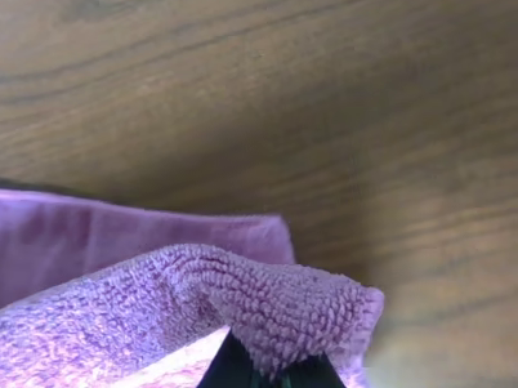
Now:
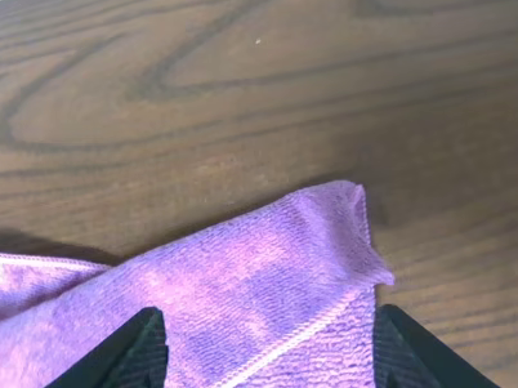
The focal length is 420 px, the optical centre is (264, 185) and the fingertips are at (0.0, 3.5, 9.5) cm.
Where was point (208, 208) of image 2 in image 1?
[148, 130]
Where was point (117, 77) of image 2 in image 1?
out of view
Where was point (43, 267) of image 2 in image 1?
[9, 199]
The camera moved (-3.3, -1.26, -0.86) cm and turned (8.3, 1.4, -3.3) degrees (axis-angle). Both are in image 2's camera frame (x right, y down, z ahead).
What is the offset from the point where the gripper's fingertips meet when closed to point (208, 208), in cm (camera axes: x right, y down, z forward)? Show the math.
In image 1: (148, 130)
Lens distortion: small
Without the rotation = (148, 130) rotated by (-8.3, -1.4, 3.3) degrees = (140, 184)
Shift in x = 140 − 208 = -68 px
Pixels from centre = 140 − 264 = -124 px
Depth = (focal length × move right − pixels from centre × move ahead) ÷ shift = (420 × (-3.3) − (-124) × (-0.86)) ÷ (-68) = (-1386 − 106.64) ÷ (-68) = -1492.64 ÷ (-68) = 22.0 cm
Right of the camera = (x − centre x) × depth ÷ focal length = (208 − 264) × 22.0 ÷ 420 = -2.9 cm
Down from the camera = (y − centre y) × depth ÷ focal length = (208 − 185) × 22.0 ÷ 420 = 1.2 cm
From the fingertips = (right, down, depth) − fingertips = (-2.9, 1.2, 22.0) − (0.0, 3.5, 9.5) = (-2.9, -2.3, 12.5) cm
Between the fingers? no
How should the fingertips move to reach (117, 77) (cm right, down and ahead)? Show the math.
In image 1: out of view, so can't triangulate
Depth by eye ≈ 25.7 cm
Right of the camera = (x − centre x) × depth ÷ focal length = (117 − 264) × 25.7 ÷ 420 = -9.0 cm
Down from the camera = (y − centre y) × depth ÷ focal length = (77 − 185) × 25.7 ÷ 420 = -6.6 cm
From the fingertips = (right, down, depth) − fingertips = (-9.0, -6.6, 25.7) − (0.0, 3.5, 9.5) = (-9.0, -10.1, 16.2) cm
Between the fingers? no
